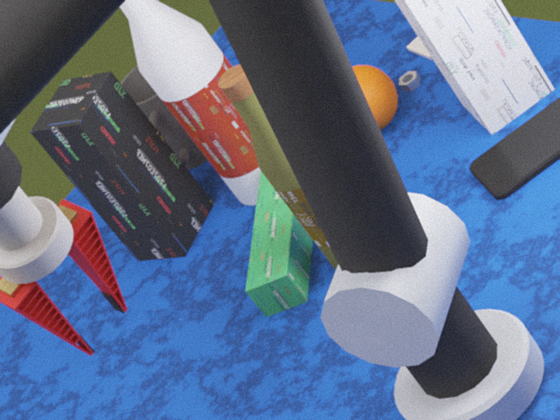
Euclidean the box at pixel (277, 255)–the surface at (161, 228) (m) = 0.2
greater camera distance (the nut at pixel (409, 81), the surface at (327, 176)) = nut at pixel (409, 81)
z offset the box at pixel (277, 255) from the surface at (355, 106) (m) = 0.4
